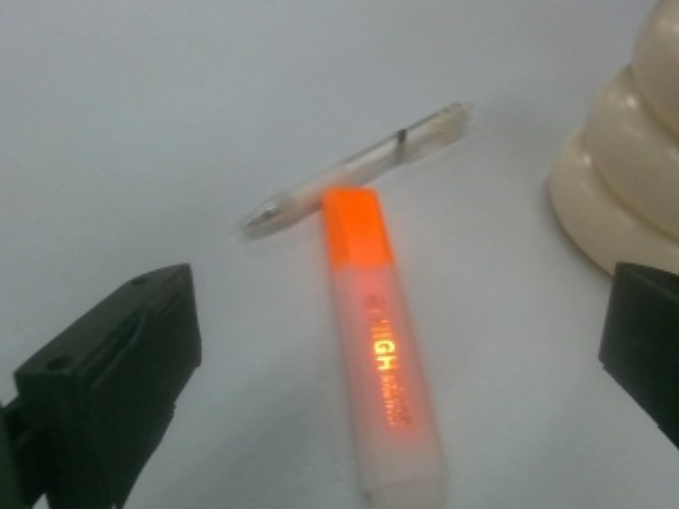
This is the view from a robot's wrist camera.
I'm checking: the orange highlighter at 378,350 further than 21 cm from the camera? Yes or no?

No.

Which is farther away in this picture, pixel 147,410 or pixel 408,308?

Pixel 408,308.

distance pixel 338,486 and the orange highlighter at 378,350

4.3 cm.

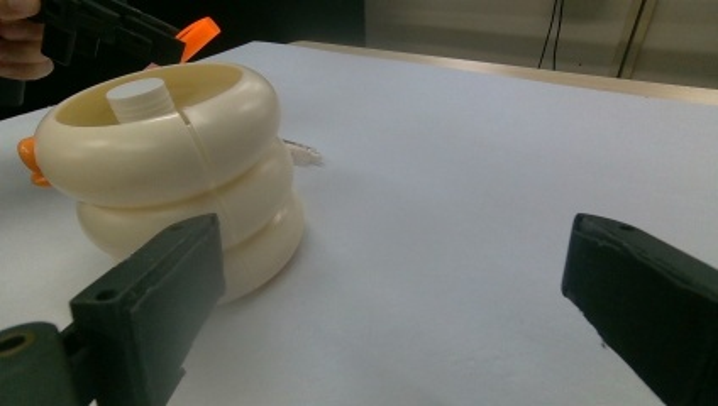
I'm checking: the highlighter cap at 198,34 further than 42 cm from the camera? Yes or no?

No.

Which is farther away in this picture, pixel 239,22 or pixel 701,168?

Pixel 239,22.

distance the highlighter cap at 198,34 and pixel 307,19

108.3 cm.

